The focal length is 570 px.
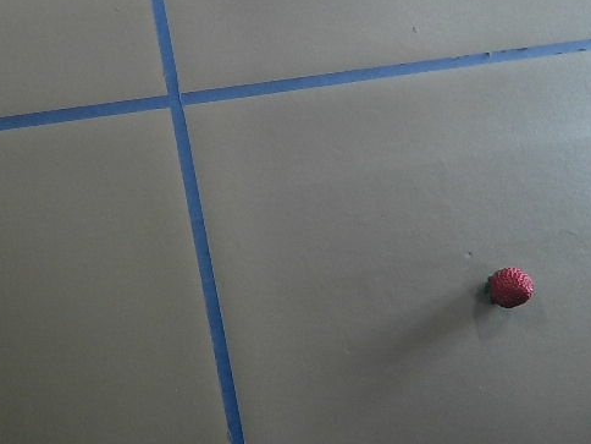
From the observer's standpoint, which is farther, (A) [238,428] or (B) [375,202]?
(B) [375,202]

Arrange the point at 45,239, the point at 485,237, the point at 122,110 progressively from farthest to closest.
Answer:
the point at 485,237
the point at 122,110
the point at 45,239

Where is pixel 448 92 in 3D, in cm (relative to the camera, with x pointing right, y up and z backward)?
(12.6, 10.7, -47.6)

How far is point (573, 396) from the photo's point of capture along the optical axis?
1.476 ft

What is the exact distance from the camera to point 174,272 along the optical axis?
1.356 ft

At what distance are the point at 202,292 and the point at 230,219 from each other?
0.059 m

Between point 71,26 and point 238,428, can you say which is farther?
point 71,26

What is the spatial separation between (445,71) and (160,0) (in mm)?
238

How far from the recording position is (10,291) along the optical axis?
1.283 feet

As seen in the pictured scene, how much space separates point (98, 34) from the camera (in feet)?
1.420

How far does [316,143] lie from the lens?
449 millimetres

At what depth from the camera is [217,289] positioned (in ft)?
1.367

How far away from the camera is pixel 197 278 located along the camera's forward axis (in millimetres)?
415

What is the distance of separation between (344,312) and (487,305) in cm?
11.5

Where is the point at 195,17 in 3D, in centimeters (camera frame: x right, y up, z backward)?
(-7.9, 16.1, -44.9)

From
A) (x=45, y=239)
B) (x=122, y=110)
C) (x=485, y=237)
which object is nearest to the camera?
(x=45, y=239)

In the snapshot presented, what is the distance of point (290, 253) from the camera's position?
43.0 centimetres

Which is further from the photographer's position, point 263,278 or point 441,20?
point 441,20

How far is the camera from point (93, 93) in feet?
1.393

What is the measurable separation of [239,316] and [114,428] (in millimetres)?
116

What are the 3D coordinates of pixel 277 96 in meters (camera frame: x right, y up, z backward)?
(-0.014, 0.099, -0.450)

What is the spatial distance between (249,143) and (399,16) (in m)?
0.170

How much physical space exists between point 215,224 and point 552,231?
0.897 ft
